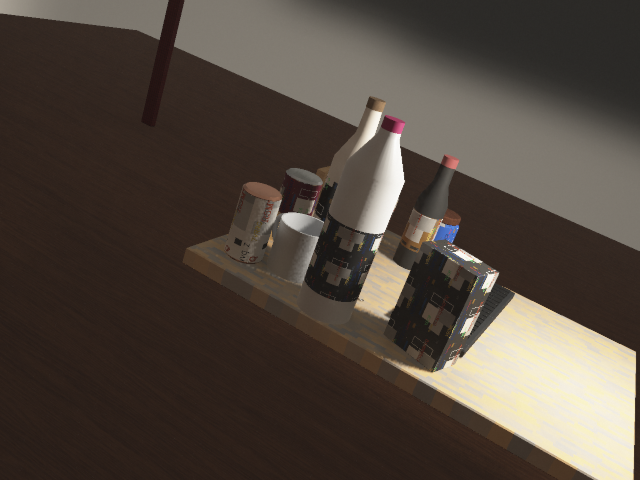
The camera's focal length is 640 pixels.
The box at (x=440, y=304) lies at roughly 90.6 cm from the camera.
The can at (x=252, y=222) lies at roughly 101.3 cm from the camera.
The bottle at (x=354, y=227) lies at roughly 89.6 cm from the camera.
